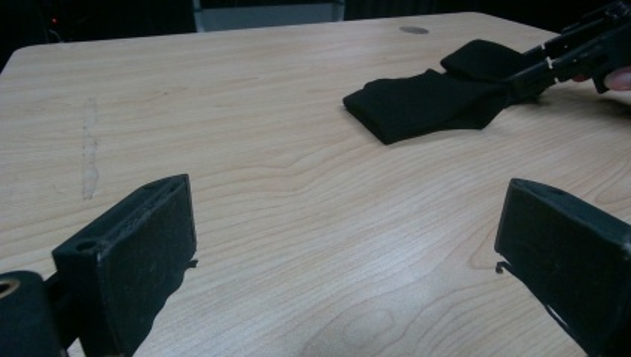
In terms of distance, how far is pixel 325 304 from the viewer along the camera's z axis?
145mm

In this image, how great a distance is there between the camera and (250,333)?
0.13m

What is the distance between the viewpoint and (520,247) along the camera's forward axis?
0.08 meters

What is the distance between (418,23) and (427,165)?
465 millimetres

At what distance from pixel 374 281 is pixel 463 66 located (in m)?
0.28

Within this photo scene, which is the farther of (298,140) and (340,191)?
(298,140)

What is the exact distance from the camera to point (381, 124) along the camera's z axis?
0.25m

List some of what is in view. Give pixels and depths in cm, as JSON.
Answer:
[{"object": "cloth", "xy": [418, 104], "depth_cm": 27.2}]

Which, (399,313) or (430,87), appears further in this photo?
(430,87)

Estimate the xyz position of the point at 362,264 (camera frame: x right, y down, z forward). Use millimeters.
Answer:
(24, 43, 163)

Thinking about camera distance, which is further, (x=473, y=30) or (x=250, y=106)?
(x=473, y=30)

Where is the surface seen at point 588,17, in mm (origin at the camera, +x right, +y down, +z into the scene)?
(259, -154, 305)

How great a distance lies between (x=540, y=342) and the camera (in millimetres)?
135

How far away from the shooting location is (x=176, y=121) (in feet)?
0.88

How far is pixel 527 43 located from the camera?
0.51 m

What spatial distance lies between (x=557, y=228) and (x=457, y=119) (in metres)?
0.22

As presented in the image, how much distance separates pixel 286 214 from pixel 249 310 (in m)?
0.06

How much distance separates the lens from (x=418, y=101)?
10.87 inches
